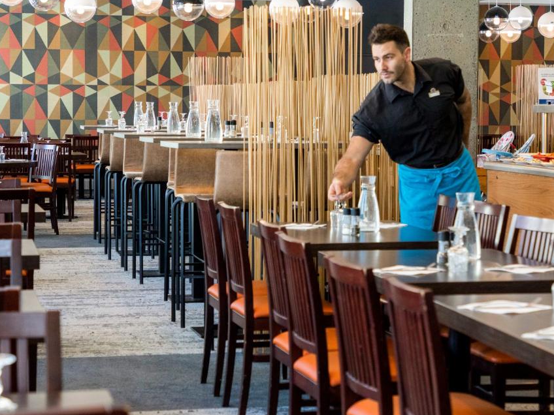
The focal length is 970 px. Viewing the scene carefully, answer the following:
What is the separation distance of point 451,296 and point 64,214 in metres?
10.4

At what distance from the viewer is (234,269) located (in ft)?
14.6

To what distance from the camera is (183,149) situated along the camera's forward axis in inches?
270

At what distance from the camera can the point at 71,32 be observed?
17104 millimetres

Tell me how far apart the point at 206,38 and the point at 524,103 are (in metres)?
5.93

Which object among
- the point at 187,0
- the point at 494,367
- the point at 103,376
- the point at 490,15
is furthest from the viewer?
the point at 490,15

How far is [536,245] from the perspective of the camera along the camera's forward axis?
3.97m

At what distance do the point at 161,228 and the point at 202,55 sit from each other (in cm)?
985

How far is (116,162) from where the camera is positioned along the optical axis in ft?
30.5

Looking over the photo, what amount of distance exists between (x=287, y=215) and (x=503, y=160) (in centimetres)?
227

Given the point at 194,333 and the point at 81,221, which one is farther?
the point at 81,221

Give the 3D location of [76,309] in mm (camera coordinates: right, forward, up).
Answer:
(-1410, 6860, -718)

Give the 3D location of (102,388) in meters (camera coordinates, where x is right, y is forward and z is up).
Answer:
(-0.85, 4.79, -0.89)

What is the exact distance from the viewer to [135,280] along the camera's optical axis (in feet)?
26.8

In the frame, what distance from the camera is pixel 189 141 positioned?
6650 mm

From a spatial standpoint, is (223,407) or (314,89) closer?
(223,407)

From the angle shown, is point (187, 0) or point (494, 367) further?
point (187, 0)

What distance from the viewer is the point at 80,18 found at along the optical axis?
11.3 metres

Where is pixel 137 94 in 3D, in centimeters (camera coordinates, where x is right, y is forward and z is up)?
(-250, 1746, 203)

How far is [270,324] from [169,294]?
3683mm

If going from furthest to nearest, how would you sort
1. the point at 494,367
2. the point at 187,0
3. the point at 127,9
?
1. the point at 127,9
2. the point at 187,0
3. the point at 494,367

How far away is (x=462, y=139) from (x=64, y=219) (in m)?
8.20

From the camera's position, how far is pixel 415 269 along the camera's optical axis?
341cm
